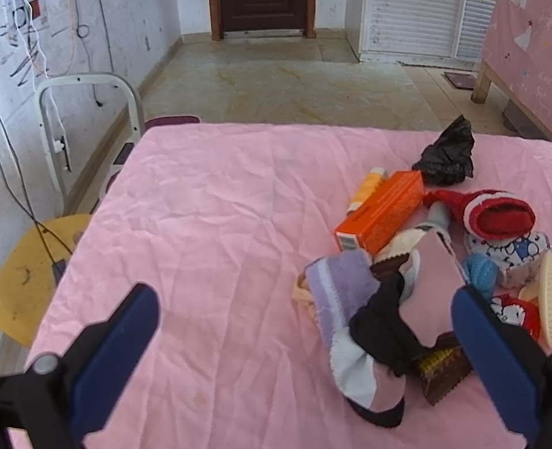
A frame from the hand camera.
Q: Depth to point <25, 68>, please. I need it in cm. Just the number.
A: 94.0
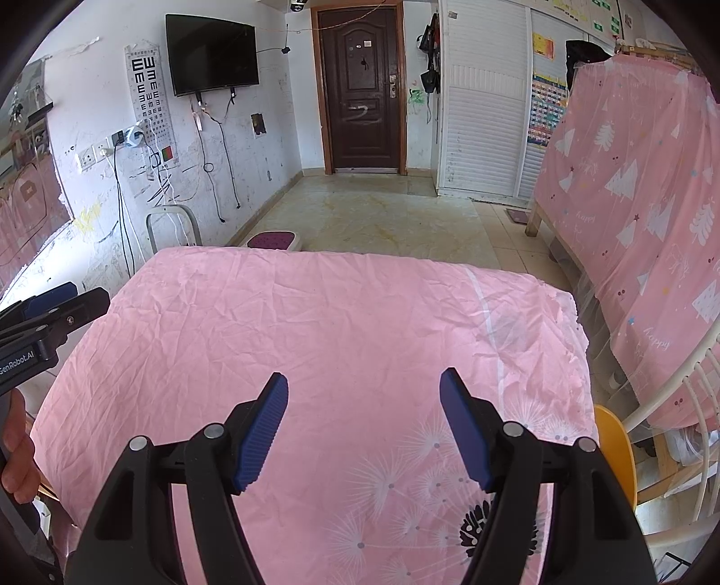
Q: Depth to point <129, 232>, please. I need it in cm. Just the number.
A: 87.4
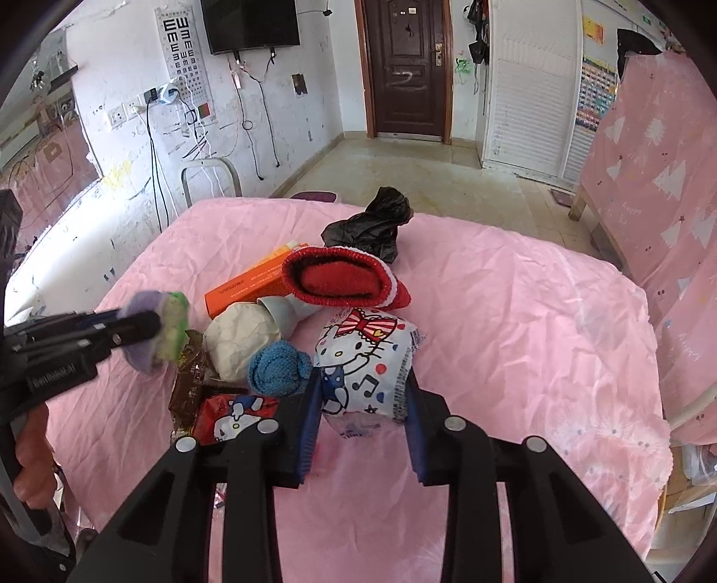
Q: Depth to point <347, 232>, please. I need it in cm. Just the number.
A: 19.8
